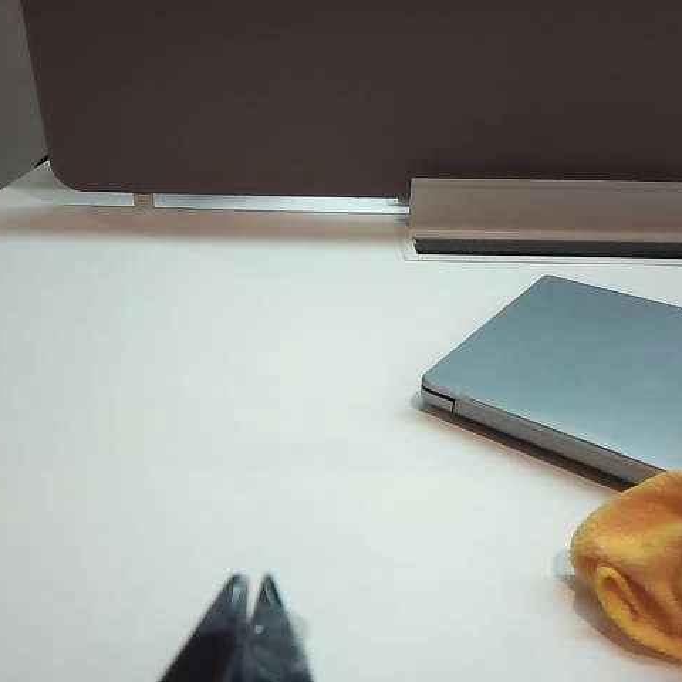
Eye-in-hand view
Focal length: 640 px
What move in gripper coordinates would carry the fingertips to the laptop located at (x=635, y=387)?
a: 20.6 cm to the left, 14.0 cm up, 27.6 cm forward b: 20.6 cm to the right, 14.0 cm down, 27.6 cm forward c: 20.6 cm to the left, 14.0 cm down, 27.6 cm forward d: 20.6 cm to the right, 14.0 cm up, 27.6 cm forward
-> b
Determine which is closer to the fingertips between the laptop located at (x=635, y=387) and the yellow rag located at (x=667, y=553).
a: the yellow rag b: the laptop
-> a
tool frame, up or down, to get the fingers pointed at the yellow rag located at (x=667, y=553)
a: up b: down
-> b
